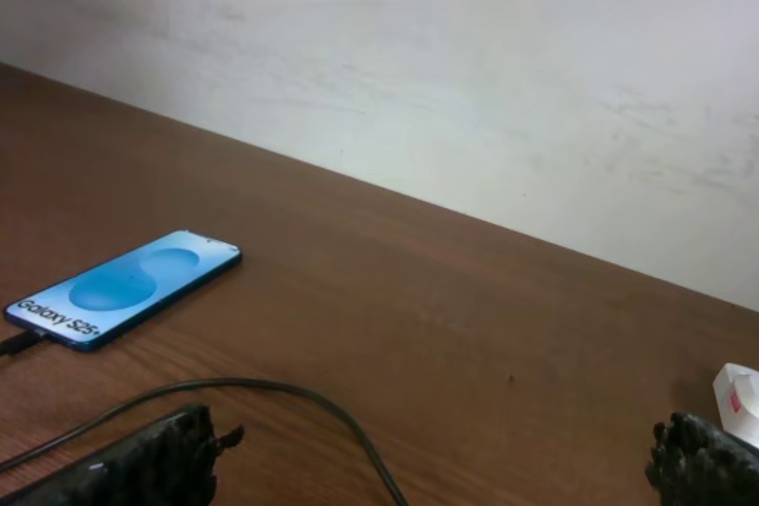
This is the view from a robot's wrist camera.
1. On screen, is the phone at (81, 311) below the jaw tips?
No.
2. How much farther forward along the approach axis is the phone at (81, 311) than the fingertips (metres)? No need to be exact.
Something like 0.21 m.
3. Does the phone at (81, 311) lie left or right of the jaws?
Looks like left.
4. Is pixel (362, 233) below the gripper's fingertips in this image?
No.
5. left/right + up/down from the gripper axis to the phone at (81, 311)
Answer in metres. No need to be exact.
Shift 0.26 m to the left and 0.10 m down.
